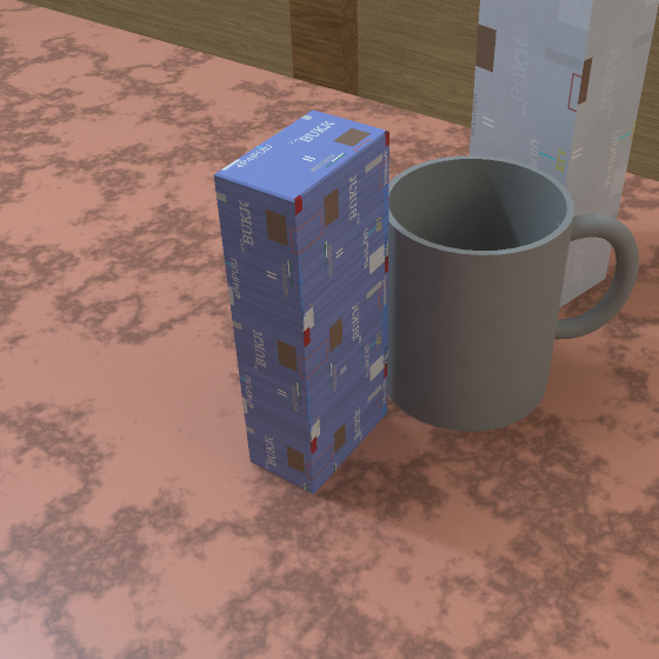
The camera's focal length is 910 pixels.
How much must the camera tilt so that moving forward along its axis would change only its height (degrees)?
51°
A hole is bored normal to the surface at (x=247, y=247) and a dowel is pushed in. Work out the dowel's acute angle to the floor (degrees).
0°
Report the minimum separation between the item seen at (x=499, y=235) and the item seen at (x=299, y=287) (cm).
0.8 cm
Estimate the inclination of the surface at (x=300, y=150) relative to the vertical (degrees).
90°
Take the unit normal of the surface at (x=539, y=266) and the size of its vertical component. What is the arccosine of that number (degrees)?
90°
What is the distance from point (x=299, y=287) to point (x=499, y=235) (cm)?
15.0 cm
